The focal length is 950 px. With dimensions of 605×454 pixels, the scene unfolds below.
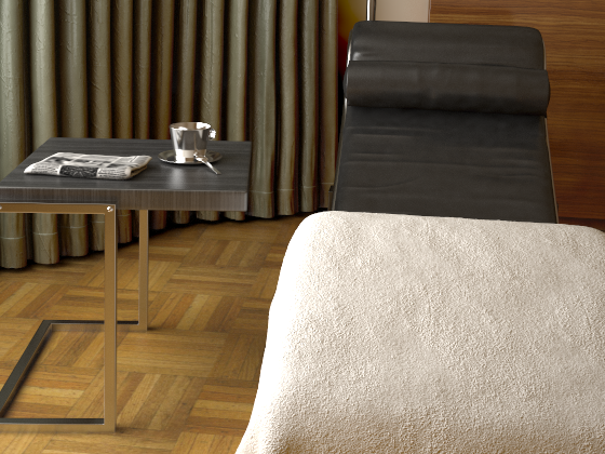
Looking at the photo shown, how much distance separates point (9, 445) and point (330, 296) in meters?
0.83

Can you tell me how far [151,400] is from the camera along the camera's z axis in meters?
2.25

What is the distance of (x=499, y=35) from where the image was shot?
109 inches

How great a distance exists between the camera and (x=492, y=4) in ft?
10.7

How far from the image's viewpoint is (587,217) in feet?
11.3

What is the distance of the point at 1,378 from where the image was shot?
2.33 m

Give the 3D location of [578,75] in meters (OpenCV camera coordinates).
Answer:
(0.97, -0.53, 3.29)

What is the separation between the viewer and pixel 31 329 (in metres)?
2.61

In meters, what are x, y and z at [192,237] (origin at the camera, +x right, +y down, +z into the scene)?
(-0.38, 0.03, 3.39)

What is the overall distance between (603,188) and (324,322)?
82.9 inches

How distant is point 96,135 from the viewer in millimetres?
3064

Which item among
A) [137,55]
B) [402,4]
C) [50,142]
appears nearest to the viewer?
[50,142]

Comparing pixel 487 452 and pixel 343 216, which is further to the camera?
pixel 343 216

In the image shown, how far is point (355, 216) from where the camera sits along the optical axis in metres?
1.86

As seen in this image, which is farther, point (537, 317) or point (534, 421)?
point (537, 317)

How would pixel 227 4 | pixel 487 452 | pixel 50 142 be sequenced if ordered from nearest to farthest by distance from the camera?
pixel 487 452, pixel 50 142, pixel 227 4

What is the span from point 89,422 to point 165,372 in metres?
0.31

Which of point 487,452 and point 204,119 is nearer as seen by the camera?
point 487,452

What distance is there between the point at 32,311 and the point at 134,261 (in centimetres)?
48

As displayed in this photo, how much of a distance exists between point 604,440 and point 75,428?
114 centimetres

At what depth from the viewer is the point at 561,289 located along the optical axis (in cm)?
164

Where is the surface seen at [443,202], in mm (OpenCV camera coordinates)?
(362, -63, 2469)

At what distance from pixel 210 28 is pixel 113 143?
104 centimetres
